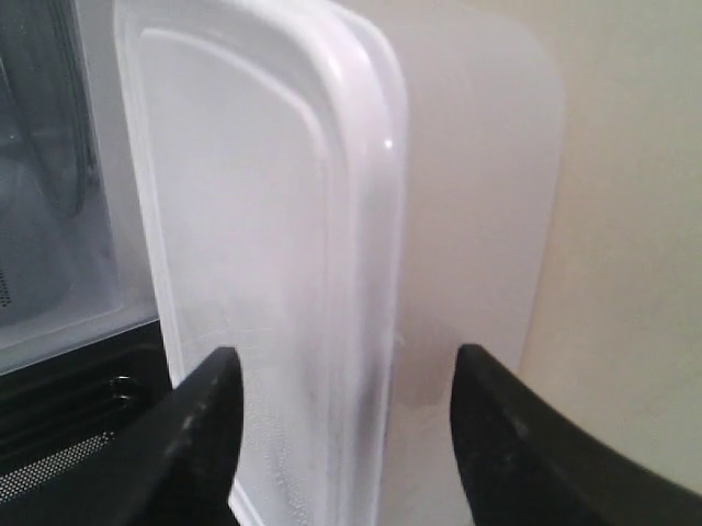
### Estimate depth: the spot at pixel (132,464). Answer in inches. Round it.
3 in.

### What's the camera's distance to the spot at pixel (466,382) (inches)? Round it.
4 in.

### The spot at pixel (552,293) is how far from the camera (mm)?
137 mm.

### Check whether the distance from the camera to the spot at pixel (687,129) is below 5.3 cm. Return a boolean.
False

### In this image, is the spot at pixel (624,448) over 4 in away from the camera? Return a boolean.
True

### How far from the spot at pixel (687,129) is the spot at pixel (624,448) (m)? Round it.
0.08 m.

